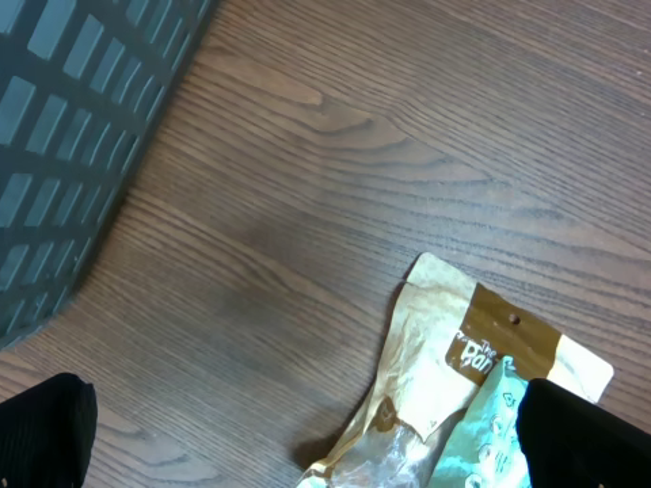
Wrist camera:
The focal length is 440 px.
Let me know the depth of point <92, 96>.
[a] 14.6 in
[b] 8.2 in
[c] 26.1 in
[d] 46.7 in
[b]
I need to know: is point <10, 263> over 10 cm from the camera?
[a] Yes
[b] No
[a]
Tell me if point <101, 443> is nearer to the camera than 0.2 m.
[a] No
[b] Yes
[a]
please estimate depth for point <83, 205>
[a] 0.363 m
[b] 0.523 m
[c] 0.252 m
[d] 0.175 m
[c]
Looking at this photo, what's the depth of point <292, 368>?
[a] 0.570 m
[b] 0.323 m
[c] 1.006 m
[b]
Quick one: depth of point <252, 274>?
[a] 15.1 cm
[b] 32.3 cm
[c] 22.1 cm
[b]
